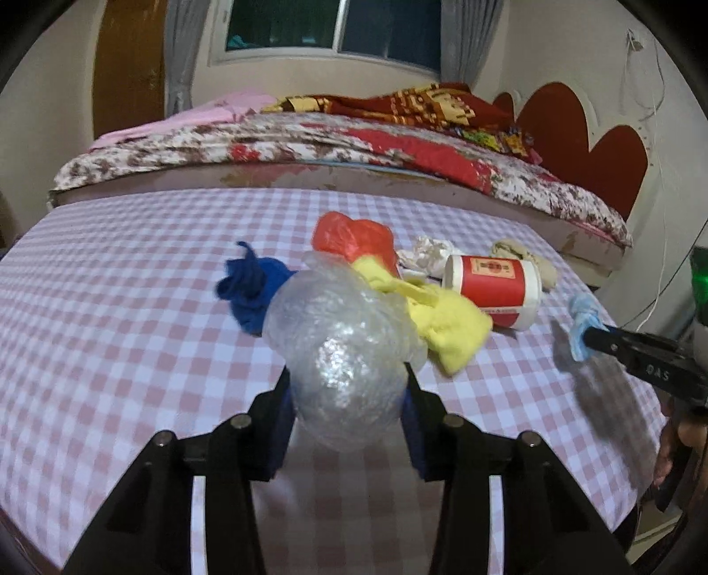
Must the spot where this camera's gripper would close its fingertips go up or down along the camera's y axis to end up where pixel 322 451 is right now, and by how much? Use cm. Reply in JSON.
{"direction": "down", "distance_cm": 5.2}

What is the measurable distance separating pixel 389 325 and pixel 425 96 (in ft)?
5.449

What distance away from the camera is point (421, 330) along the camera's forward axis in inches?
7.07

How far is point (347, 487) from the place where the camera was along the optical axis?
0.125 m

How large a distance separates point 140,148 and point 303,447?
2.037ft

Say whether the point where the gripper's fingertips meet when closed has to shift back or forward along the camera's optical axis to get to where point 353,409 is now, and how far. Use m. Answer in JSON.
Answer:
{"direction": "back", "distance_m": 0.039}

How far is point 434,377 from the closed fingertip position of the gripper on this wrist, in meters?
0.088

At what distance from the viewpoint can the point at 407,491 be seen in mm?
125

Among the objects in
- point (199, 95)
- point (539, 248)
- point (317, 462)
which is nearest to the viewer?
point (317, 462)

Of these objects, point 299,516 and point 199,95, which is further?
point 199,95

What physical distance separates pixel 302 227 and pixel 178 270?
0.158 m

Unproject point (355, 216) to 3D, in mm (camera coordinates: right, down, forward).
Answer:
(13, -119, 365)

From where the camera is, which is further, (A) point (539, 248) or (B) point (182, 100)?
(B) point (182, 100)

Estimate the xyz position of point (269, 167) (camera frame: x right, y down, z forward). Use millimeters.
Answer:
(-141, -246, 442)

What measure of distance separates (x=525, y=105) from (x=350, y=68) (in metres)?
1.149

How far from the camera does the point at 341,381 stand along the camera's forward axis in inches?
3.64

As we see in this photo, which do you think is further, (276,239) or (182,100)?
(182,100)

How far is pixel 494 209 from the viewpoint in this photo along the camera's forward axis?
517 mm

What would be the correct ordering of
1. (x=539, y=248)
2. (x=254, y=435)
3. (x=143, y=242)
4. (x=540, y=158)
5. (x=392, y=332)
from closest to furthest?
(x=254, y=435) < (x=392, y=332) < (x=143, y=242) < (x=539, y=248) < (x=540, y=158)

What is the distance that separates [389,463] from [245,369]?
111mm

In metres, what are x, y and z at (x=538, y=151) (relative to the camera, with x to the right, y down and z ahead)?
(1.056, -0.831, 1.041)

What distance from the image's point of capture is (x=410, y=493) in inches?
4.86

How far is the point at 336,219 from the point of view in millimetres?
222

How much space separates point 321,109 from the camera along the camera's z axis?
38.62 inches

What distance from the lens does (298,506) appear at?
0.113 metres

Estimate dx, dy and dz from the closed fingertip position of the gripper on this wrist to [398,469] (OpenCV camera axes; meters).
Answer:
(0.031, 0.063, 0.005)

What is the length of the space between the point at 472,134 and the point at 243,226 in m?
1.282
